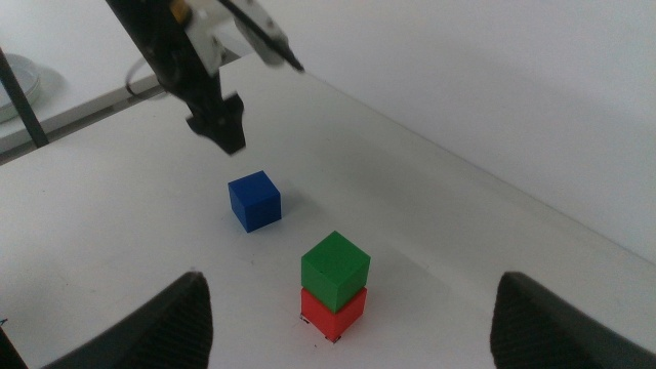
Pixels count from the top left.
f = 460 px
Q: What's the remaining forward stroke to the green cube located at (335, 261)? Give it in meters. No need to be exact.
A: 0.30 m
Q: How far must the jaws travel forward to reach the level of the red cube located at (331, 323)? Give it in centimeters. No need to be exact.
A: 30 cm
